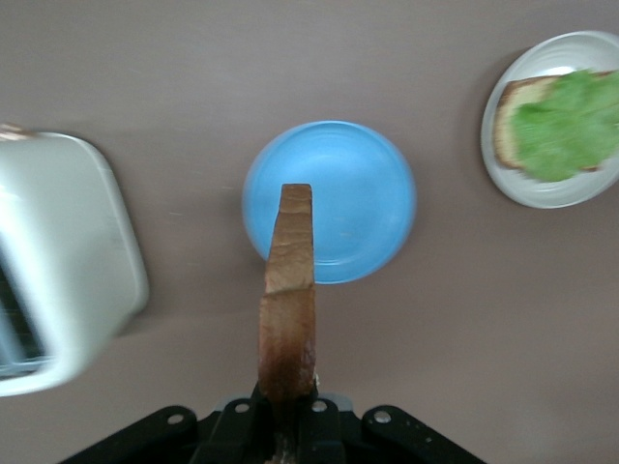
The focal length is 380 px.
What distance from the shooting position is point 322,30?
0.411 metres

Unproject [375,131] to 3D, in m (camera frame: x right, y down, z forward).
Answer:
(0.075, -0.125, 0.448)

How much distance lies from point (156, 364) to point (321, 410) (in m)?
0.481

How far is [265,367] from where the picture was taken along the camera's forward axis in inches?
4.89

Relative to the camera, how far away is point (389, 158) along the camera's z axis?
1.440 feet

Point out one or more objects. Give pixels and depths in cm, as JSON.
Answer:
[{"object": "blue plate", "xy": [358, 209], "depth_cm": 46.7}]

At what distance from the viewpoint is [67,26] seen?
1.289 ft

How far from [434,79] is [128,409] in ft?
1.995

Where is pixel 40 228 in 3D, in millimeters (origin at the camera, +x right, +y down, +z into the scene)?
(-227, -6, 309)

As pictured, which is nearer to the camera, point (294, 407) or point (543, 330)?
point (294, 407)

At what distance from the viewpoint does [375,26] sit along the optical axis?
1.357 ft

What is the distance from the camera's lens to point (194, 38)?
15.92 inches

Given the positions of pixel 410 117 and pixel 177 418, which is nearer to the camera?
pixel 177 418

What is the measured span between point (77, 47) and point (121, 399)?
460 millimetres

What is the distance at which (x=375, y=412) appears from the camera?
0.365ft

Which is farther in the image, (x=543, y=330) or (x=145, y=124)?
(x=543, y=330)

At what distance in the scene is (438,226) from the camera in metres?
0.490

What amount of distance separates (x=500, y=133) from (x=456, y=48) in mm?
110
